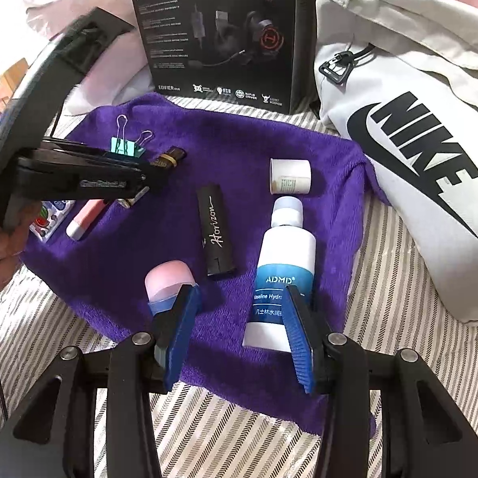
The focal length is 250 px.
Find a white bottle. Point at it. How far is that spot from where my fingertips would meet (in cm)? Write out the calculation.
Where the fingertips would meet: pixel (241, 296), depth ≈ 12.9 cm
White bottle: pixel (286, 260), depth ≈ 14.0 cm
Ahead = object depth - fingertip depth = 14.0 - 12.9 = 1.1 cm
Right of the fingertips ≈ 2.6 cm
Down from the fingertips ≈ -1.8 cm
Distance = √(ahead² + right² + down²) = √(1.1² + 2.6² + (-1.8)²) = 3.3 cm
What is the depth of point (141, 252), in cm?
18.9
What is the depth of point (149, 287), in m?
0.16
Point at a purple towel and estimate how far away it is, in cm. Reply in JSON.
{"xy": [98, 273], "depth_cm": 18.0}
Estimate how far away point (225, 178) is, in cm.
22.1
